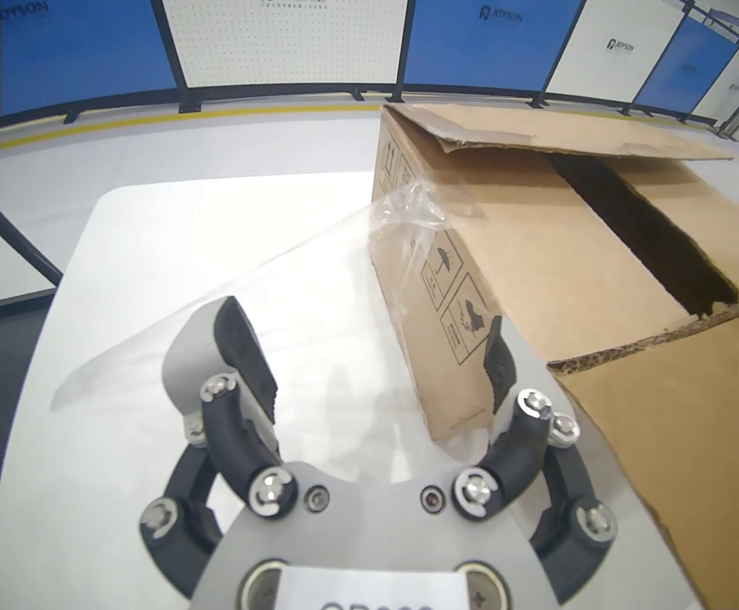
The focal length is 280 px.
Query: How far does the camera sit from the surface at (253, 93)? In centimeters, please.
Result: ~182.4 centimeters
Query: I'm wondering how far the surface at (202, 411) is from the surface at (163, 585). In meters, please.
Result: ~0.196 meters
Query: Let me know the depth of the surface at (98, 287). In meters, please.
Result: ~0.278 meters
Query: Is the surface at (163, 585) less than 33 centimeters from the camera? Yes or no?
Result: yes
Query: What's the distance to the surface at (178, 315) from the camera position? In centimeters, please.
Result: ~27.0 centimeters
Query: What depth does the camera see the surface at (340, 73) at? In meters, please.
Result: ~1.886 meters
